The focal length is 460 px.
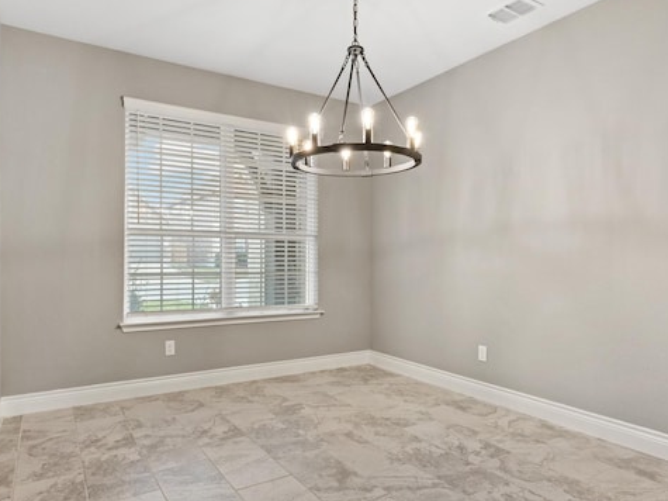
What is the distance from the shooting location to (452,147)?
4.29 meters

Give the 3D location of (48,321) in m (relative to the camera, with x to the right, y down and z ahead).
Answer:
(-2.22, 0.55, 3.51)

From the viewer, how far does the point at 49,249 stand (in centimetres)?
354

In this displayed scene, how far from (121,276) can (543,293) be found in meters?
3.37

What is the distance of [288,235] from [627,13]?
316 cm

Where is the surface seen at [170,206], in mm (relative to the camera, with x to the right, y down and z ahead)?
(-1446, -389, 4063)

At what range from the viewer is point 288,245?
15.6 feet

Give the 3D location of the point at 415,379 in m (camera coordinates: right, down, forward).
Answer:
(0.80, 1.27, 4.56)

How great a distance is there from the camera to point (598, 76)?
10.6 feet

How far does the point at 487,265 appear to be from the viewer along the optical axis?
13.0ft

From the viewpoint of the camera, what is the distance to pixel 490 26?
3.57m

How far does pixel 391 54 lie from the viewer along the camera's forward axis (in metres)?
4.02

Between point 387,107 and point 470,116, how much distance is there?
3.81 feet

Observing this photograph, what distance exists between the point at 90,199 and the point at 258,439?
2342 mm

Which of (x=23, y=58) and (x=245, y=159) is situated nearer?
(x=23, y=58)

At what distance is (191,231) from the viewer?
13.6ft

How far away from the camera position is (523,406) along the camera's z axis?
11.8ft

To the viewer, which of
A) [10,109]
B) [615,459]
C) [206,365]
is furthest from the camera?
[206,365]

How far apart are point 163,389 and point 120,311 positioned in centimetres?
78

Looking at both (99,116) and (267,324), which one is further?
(267,324)

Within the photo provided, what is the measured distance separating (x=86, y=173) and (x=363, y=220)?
2.80 meters

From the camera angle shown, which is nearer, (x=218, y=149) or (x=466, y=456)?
(x=466, y=456)

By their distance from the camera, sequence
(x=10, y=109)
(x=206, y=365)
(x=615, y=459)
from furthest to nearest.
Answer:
(x=206, y=365), (x=10, y=109), (x=615, y=459)
